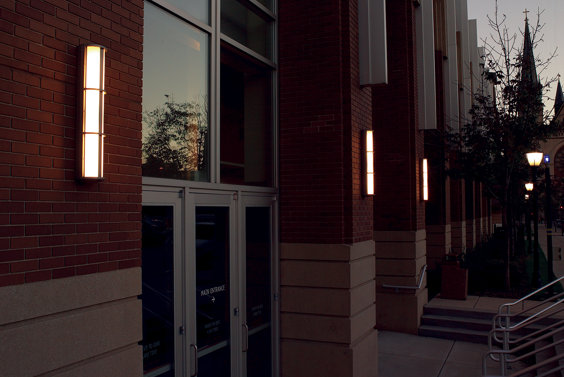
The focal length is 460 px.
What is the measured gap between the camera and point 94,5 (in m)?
3.69

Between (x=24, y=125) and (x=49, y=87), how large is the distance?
1.16 feet

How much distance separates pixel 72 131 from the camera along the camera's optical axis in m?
3.45

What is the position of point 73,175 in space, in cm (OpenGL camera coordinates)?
(-155, 10, -343)

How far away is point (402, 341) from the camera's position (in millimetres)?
10305

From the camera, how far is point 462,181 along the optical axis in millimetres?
20672

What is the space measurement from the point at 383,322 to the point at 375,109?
17.2 ft

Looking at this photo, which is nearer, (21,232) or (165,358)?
(21,232)

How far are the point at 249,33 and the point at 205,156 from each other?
231cm

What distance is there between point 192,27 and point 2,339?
13.2ft

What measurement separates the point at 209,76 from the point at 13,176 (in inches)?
128

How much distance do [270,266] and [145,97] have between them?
11.2ft

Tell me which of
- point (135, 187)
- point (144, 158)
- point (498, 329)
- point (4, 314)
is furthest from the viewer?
point (498, 329)

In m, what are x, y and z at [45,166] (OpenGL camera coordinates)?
(-1.67, 0.16, -3.25)

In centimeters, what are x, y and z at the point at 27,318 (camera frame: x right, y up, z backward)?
(-171, -87, -310)

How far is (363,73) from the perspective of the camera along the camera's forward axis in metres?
7.63

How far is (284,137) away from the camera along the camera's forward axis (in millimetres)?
7355

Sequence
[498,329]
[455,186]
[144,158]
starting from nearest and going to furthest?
[144,158], [498,329], [455,186]

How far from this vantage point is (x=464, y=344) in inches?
399

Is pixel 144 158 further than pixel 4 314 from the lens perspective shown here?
Yes

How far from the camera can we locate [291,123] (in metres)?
7.32

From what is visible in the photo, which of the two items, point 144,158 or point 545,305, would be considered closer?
point 144,158

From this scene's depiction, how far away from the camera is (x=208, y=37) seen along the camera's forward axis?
19.3ft
